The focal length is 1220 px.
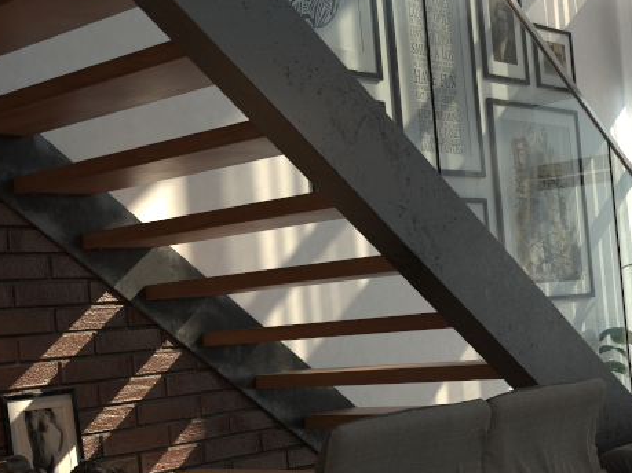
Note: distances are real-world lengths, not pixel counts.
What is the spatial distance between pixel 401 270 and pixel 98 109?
0.96 meters

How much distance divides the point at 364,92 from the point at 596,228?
1323mm

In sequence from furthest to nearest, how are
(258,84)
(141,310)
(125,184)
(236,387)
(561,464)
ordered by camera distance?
(236,387), (141,310), (125,184), (561,464), (258,84)

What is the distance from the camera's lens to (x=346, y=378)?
417cm

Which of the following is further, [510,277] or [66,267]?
[66,267]

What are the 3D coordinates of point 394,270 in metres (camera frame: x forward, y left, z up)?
(3.42, -0.22, -0.09)

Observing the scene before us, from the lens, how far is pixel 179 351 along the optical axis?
4185 mm

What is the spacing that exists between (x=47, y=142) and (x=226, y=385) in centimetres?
111

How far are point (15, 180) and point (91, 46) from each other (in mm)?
588

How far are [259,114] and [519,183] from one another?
3.78ft

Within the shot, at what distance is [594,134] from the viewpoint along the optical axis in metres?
4.18

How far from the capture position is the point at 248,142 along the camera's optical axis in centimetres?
312

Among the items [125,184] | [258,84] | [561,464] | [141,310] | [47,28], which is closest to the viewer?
[258,84]

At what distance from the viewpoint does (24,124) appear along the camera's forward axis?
3.53 meters

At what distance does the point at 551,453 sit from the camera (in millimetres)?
3428

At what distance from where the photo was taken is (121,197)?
13.3 feet

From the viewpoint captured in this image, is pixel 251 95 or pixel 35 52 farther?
pixel 35 52

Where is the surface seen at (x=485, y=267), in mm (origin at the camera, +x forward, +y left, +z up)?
(3486, -479, -89)

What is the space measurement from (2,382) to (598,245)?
6.53 ft

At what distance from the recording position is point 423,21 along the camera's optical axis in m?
3.46

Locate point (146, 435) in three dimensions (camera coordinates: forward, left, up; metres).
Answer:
(4.02, 0.56, -0.66)

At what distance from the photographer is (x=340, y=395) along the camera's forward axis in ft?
15.8
